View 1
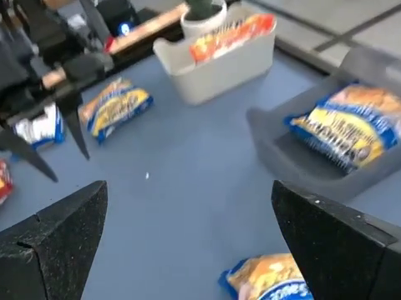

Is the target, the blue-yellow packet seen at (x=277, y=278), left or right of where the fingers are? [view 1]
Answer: Right.
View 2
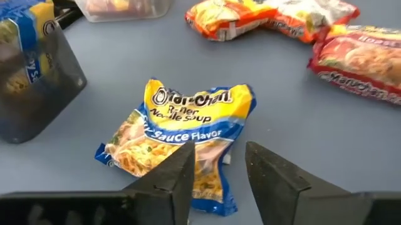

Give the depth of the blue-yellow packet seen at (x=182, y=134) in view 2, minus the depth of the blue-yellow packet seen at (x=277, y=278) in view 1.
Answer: -8.1 centimeters.
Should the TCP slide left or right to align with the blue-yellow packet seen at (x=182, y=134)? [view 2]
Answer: Left.
